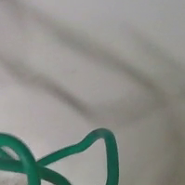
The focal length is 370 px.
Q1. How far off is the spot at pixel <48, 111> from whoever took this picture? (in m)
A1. ~0.129 m

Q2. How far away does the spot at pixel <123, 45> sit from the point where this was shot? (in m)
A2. ~0.121 m

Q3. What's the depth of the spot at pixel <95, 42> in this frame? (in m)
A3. ~0.124 m

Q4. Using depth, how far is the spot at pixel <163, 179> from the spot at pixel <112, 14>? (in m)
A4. ~0.056 m

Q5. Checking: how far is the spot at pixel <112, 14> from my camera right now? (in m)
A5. ~0.123 m

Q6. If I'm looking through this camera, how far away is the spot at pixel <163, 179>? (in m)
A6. ~0.114 m

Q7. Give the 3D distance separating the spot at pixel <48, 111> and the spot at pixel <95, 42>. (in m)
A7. ~0.029 m

